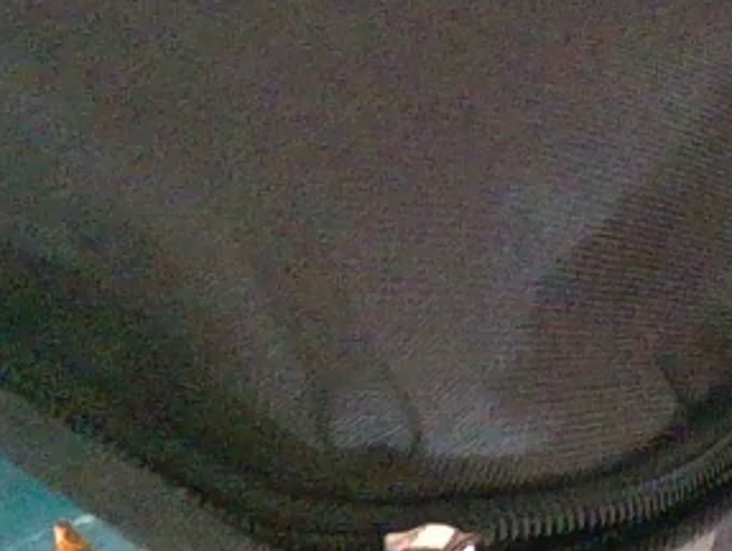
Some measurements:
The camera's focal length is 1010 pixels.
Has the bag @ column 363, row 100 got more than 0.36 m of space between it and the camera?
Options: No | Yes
No
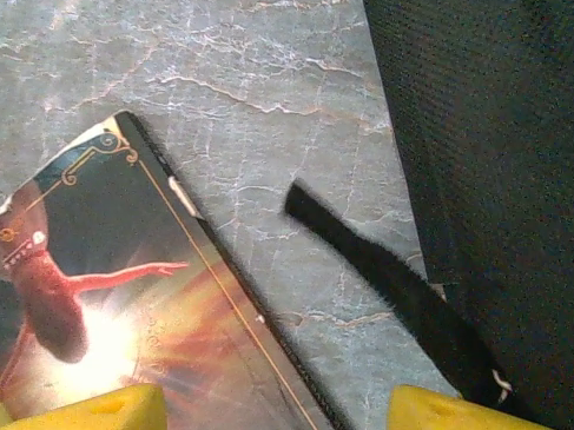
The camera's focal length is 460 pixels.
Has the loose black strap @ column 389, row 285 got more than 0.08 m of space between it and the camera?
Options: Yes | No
Yes
